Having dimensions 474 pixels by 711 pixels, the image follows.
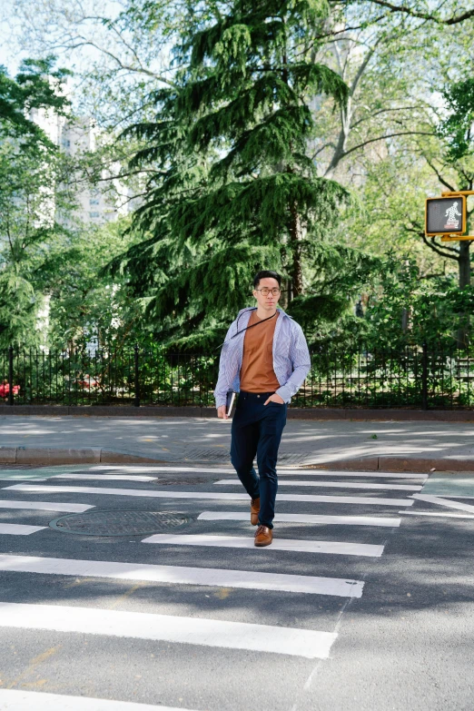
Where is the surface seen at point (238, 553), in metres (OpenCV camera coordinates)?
(0.01, 1.42, 5.60)

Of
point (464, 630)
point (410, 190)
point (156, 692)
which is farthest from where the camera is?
point (410, 190)

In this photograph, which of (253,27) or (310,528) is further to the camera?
(253,27)

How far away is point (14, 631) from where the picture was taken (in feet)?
13.3

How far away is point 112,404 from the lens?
17.1 metres

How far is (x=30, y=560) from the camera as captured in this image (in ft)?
17.9

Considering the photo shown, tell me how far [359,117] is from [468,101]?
1555 cm

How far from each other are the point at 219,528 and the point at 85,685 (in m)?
3.05

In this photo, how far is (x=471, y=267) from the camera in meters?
37.6

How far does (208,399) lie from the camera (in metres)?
16.2

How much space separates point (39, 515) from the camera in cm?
703

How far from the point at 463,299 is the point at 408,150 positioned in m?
18.5

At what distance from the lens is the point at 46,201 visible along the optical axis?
88.1 feet

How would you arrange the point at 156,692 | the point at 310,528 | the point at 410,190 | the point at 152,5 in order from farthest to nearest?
1. the point at 410,190
2. the point at 152,5
3. the point at 310,528
4. the point at 156,692

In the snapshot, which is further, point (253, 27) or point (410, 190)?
point (410, 190)

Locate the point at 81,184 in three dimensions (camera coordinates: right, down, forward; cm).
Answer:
(-569, -624, 2859)

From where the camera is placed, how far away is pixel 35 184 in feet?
85.4

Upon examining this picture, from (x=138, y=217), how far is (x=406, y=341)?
11520 mm

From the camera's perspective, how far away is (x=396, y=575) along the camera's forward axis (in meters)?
5.02

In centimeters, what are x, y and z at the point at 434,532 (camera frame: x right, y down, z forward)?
(157, 141, 622)

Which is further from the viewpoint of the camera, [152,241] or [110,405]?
[152,241]

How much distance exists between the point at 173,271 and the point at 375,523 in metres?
17.2

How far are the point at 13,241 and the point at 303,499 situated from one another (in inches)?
901
